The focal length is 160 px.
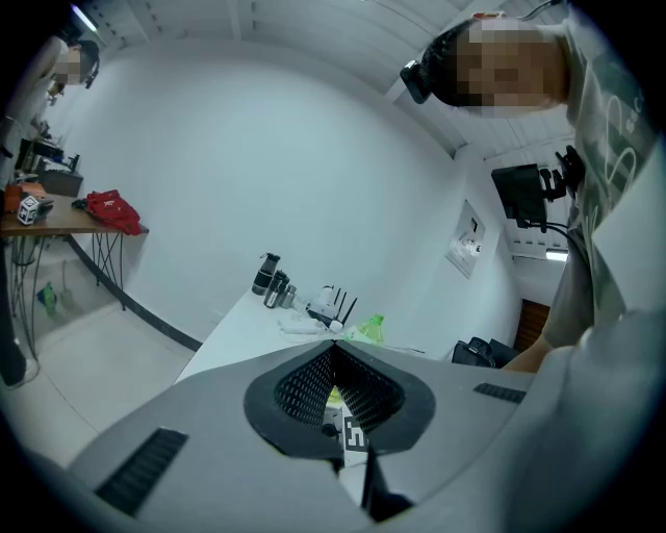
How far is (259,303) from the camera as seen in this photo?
769 millimetres

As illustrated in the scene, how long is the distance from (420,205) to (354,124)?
2.822ft

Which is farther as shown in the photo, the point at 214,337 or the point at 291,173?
the point at 291,173

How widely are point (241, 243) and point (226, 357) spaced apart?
0.776 meters

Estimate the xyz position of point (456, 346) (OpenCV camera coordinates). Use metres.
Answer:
(1.324, 0.859, 1.343)

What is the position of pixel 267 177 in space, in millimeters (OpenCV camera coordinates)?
(-432, -587, 904)

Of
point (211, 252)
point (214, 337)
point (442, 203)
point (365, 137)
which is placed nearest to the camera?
point (214, 337)

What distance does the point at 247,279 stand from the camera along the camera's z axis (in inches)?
38.68

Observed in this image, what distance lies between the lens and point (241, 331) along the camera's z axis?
494 mm

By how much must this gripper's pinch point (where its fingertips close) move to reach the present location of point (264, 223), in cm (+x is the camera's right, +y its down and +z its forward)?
(-45.7, -33.8, 84.4)

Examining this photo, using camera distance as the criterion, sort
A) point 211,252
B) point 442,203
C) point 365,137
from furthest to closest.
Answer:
1. point 442,203
2. point 365,137
3. point 211,252

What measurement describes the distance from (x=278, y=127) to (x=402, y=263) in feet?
4.595

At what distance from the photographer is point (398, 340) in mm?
1080

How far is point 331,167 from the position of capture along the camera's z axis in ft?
3.247

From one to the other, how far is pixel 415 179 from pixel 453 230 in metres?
0.533

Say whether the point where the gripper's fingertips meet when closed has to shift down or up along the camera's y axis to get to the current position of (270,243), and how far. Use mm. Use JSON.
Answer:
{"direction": "up", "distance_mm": 211}

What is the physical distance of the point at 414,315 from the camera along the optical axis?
1083 millimetres

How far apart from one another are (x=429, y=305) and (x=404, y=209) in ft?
2.599

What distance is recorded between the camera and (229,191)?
856 millimetres

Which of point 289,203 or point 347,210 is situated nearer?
point 289,203

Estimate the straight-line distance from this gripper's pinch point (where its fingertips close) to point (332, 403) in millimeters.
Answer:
445

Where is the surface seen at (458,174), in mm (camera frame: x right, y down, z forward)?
(1195, -892, 1146)

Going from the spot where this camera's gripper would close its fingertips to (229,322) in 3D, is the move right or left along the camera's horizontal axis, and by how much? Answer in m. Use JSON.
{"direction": "left", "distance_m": 0.393}

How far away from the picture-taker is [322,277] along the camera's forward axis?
110.5cm

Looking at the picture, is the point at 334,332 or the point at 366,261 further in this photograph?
the point at 366,261

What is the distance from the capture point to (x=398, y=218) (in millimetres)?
1171

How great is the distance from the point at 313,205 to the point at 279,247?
0.361 meters
